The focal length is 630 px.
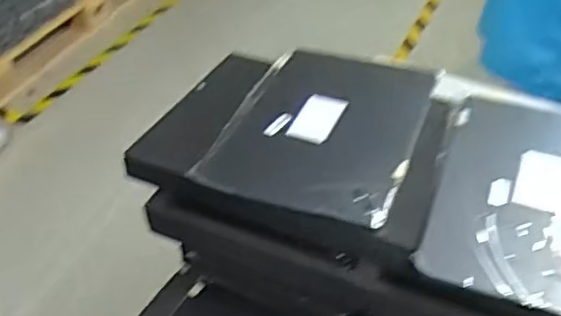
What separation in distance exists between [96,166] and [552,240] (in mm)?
1373

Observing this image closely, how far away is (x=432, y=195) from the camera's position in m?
0.537

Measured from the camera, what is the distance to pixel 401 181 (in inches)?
21.58

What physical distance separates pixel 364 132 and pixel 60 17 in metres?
1.602

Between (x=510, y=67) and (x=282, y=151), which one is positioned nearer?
(x=282, y=151)

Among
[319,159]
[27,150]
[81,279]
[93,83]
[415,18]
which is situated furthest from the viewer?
[415,18]

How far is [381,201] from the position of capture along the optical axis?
0.531m

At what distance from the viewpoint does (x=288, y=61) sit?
71.1cm

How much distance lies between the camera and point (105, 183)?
5.301 ft

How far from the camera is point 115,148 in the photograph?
175.3 cm

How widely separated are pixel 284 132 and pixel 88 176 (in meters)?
1.164

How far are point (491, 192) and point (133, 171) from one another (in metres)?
0.324

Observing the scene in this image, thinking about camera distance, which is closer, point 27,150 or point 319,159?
point 319,159

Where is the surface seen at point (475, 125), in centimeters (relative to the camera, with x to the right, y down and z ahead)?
(18.6, -3.1, 61.0)

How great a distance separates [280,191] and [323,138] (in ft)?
0.307

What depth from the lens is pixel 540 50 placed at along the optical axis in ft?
3.753

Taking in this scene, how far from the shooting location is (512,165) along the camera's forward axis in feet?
1.821

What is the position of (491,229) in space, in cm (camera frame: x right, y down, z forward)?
(16.6, 5.6, 50.3)

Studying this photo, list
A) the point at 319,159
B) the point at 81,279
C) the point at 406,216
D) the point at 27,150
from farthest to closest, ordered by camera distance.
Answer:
the point at 27,150
the point at 81,279
the point at 319,159
the point at 406,216

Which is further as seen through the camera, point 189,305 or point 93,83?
point 93,83

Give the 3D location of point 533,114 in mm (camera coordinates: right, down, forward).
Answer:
(245, -42, 621)

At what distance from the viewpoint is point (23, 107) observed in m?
1.822

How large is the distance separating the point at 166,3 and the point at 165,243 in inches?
45.07
